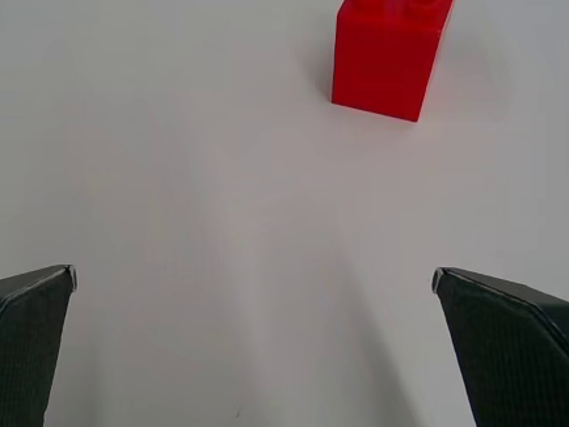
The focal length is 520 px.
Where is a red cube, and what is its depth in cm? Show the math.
Position in the image: (395, 34)
Endpoints: (337, 15), (438, 46)
Span in the image = √((438 - 337)² + (46 - 15)²) = 106 px
Physical span ≈ 3.2 cm
Depth = focal length · physical span / span in the image = 520 · 3.2 / 106 = 15.7 cm
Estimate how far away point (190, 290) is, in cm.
15.1
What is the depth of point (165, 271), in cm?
15.5
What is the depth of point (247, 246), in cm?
15.7
